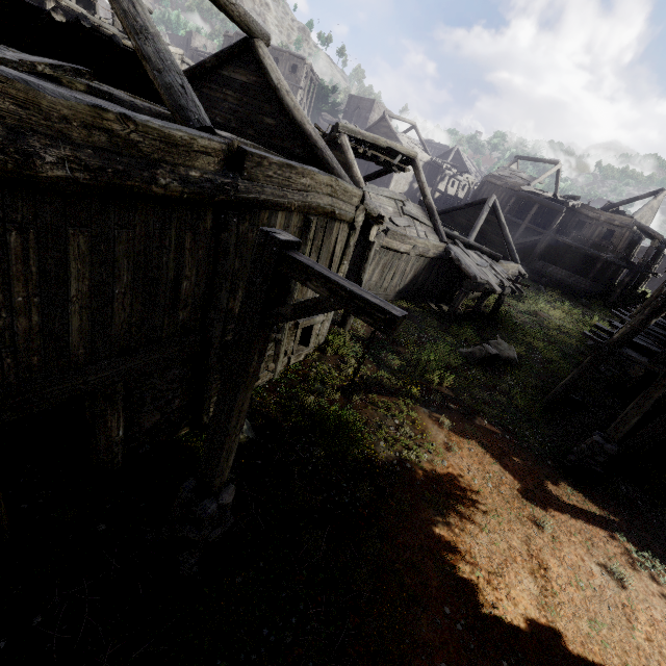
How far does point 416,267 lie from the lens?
1667 cm

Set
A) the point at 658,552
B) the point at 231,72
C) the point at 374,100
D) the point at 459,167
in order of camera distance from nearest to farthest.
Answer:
the point at 658,552
the point at 231,72
the point at 459,167
the point at 374,100

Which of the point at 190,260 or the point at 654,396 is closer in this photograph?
the point at 190,260

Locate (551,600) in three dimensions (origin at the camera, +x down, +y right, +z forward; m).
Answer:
(4.92, 4.00, 6.11)

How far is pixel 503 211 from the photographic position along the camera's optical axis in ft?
115

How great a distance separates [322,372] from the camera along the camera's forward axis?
9.70m

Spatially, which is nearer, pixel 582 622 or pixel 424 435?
pixel 582 622

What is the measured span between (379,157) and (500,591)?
16.5 m

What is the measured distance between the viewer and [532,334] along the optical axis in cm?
1883

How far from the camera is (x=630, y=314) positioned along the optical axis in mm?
15203

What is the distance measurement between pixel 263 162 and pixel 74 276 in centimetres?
312

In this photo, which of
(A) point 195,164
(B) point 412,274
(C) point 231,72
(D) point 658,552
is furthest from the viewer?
(B) point 412,274

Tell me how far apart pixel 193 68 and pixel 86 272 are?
9405 mm

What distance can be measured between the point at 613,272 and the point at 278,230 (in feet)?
133

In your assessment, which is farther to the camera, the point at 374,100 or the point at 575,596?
the point at 374,100

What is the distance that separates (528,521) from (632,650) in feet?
7.49

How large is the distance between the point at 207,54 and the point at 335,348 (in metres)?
70.4

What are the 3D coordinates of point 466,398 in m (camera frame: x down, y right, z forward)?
(2.16, 4.45, 11.07)

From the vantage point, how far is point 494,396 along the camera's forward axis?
11.9 m

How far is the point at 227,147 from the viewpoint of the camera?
4.54 meters

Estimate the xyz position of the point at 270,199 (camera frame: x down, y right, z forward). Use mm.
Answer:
(-2243, -1056, 5586)

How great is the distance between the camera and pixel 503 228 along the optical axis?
23266 millimetres

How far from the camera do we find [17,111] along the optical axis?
8.82 feet
